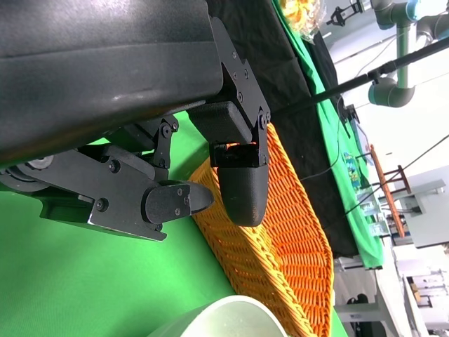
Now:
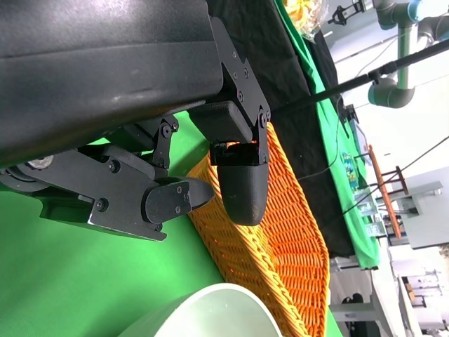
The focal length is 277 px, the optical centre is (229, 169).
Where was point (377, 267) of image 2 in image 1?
[381, 267]
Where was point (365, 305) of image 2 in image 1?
[370, 306]
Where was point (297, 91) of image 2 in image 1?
[298, 92]
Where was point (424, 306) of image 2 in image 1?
[430, 306]
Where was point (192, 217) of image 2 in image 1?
[196, 218]
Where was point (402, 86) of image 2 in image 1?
[402, 85]
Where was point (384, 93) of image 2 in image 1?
[384, 93]
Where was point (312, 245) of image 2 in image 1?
[315, 244]
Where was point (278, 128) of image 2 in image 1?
[279, 129]
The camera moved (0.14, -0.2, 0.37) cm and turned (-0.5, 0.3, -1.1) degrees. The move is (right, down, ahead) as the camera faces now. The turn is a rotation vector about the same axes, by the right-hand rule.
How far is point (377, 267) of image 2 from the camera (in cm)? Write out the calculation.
Same point in image 1: (381, 267)
Lens distortion: small
Corrected for the turn = (381, 267) rotated by (0.5, -0.3, 1.1) degrees = (377, 267)
Shift in x = 377 − 377 = 0 px, too small to triangulate
Depth by eye ≈ 102.5 cm
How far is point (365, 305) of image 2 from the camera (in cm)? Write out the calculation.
Same point in image 1: (370, 306)
Lens distortion: small
Corrected for the turn = (370, 306) rotated by (0.5, -0.3, 1.1) degrees = (365, 305)
Shift in x = 365 − 365 = 0 px, too small to triangulate
Depth by eye ≈ 124.2 cm
